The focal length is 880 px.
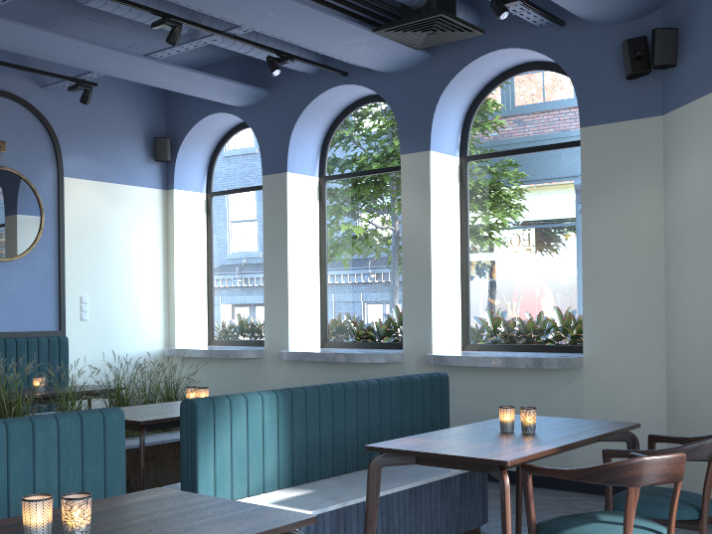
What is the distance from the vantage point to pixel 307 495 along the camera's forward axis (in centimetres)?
424

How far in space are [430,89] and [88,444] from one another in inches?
190

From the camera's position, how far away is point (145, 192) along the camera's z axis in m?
9.18

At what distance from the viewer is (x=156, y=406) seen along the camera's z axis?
18.3 ft

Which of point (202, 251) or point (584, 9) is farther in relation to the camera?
point (202, 251)

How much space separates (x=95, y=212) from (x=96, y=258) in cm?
45

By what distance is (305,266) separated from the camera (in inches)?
336

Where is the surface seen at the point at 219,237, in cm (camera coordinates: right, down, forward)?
(-150, -33, 961)

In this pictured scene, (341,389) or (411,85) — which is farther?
(411,85)

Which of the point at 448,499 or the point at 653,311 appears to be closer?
the point at 448,499

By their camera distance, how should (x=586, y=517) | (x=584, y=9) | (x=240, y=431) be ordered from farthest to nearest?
1. (x=584, y=9)
2. (x=240, y=431)
3. (x=586, y=517)

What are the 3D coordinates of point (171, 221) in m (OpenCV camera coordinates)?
(-1.97, -0.49, 9.35)

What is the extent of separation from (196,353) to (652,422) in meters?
4.37

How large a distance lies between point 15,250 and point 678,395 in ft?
18.7

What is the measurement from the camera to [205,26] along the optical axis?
6.59m

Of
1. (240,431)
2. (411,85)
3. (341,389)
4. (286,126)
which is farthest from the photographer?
(286,126)

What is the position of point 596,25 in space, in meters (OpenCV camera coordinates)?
(1.74, -1.75, 6.59)

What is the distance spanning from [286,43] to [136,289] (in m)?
3.03

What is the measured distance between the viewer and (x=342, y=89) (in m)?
8.13

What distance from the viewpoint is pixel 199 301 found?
31.4 ft

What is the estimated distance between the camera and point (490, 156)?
25.0 ft

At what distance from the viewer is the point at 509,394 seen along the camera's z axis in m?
6.89

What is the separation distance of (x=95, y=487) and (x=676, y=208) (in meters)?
4.30
